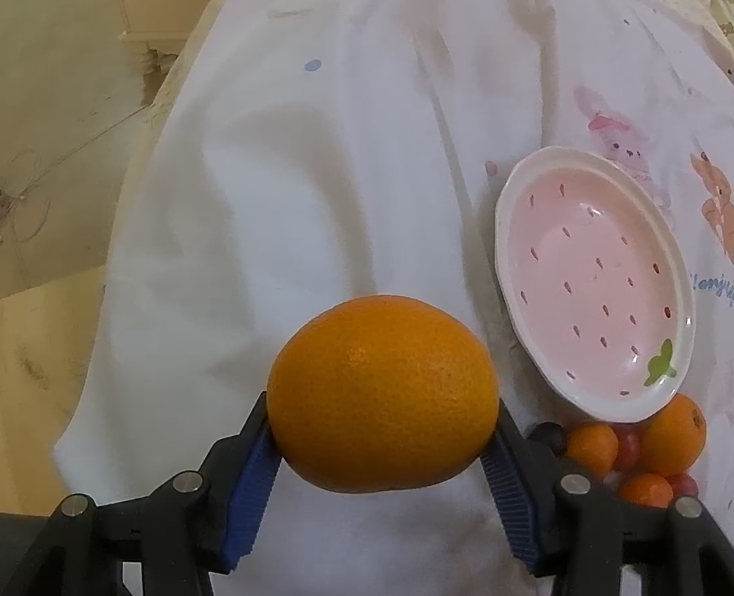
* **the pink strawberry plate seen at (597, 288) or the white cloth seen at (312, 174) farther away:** the pink strawberry plate
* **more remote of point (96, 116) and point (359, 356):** point (96, 116)
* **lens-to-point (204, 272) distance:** 186 millimeters
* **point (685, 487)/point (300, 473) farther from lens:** point (685, 487)
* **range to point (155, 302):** 189 millimeters
